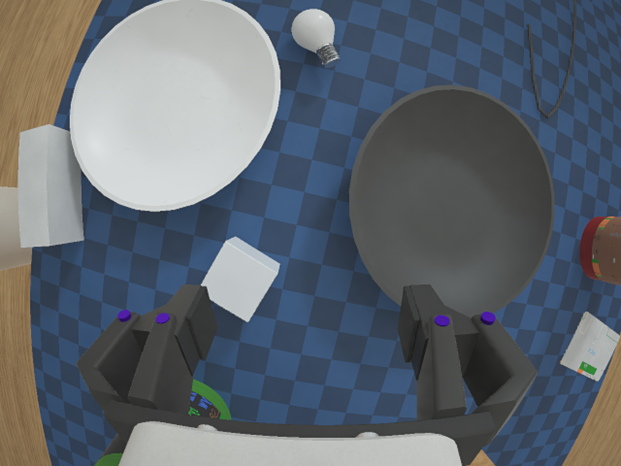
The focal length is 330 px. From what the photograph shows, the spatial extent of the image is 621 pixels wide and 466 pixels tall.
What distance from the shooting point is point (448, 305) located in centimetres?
19.4

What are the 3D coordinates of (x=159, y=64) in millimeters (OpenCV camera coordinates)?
(-103, -113, 190)

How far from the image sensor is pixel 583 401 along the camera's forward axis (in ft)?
0.769

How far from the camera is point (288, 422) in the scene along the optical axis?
0.707 ft

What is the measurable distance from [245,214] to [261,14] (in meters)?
0.140

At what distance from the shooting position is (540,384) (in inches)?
8.96

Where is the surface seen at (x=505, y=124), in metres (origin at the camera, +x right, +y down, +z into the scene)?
(0.128, -0.072, 0.188)

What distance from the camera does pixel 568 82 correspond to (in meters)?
0.211

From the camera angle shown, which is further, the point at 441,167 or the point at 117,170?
the point at 441,167

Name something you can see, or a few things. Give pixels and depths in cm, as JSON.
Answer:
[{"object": "card", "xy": [590, 348], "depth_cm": 22.8}, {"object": "bowl", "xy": [452, 199], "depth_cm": 20.7}, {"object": "block", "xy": [240, 278], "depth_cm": 17.4}, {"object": "bulb", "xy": [316, 35], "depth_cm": 17.7}]

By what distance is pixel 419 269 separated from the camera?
0.205 meters

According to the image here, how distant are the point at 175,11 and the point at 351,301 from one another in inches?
8.86

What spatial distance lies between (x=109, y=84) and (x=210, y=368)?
20.5 centimetres

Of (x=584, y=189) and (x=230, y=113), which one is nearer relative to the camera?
(x=230, y=113)

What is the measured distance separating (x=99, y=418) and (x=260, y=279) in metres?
0.199

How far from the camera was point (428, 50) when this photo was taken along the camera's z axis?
20.4 cm

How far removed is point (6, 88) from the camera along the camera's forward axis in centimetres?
89.4
